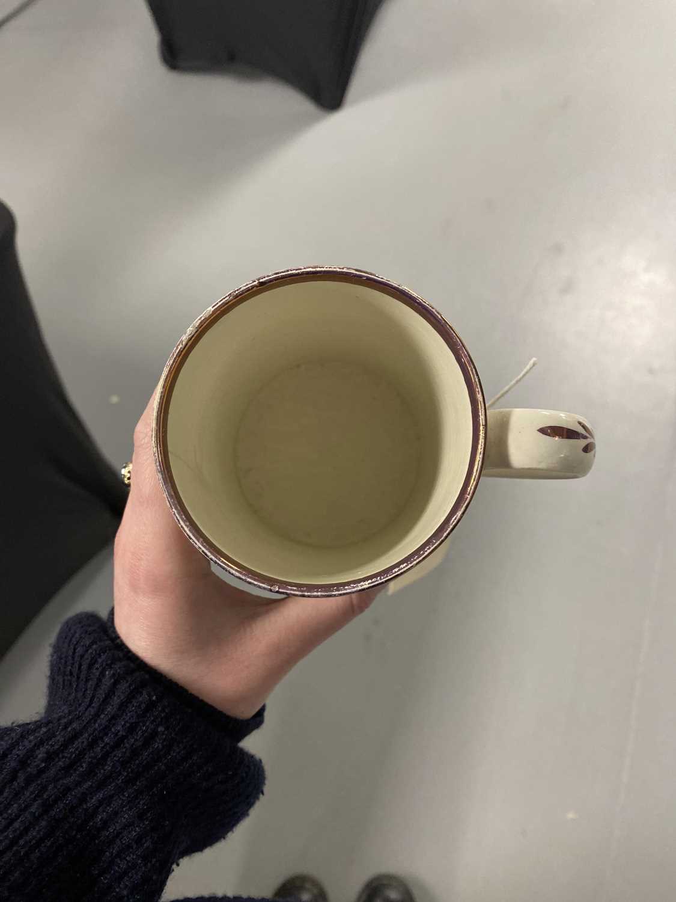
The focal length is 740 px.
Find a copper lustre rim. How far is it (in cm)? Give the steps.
Pixel: (223, 312)
Edge pixels: (158, 474), (477, 377)
Size in pixels = sqrt((477 - 158)**2 + (474 - 377)**2) = 333 px
Physical size ~ 7.8 cm
Depth = focal length * physical size / size in pixels = 740 * 7.8 / 333 = 17.3 cm
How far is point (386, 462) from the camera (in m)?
0.23
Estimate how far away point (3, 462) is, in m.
0.25
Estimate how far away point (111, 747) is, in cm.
20.9
